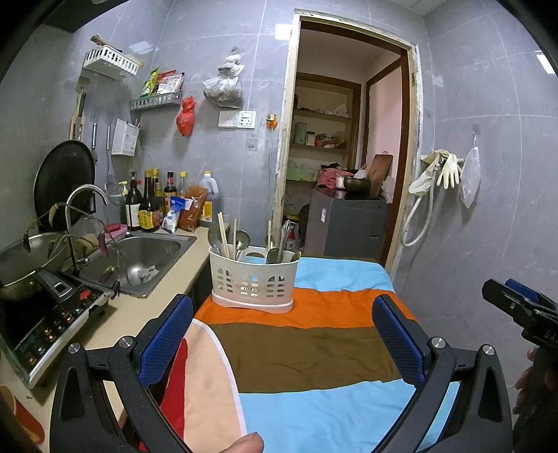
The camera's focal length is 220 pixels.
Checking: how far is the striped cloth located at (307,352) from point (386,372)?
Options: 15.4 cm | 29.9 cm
15.4 cm
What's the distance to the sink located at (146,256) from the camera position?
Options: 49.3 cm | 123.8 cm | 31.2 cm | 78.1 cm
78.1 cm
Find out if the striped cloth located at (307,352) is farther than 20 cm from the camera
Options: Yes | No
Yes
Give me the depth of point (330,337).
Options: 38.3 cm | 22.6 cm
38.3 cm
